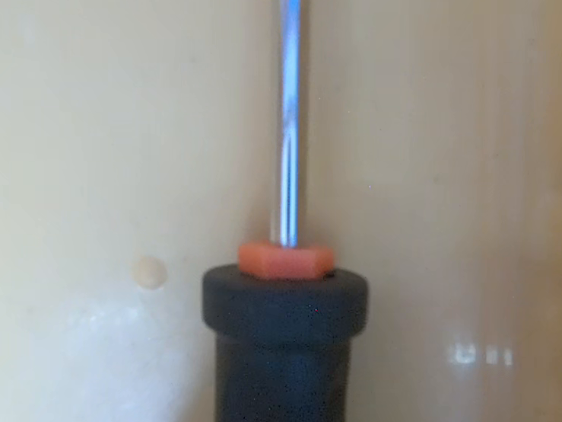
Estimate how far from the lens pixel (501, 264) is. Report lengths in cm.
about 8.6 centimetres
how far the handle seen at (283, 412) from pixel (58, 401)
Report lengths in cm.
about 5.1 centimetres
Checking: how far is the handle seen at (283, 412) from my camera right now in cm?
about 7.1 centimetres
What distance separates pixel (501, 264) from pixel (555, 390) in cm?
about 2.1 centimetres
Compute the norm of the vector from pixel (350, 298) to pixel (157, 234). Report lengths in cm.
about 3.8 centimetres
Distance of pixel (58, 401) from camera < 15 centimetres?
yep
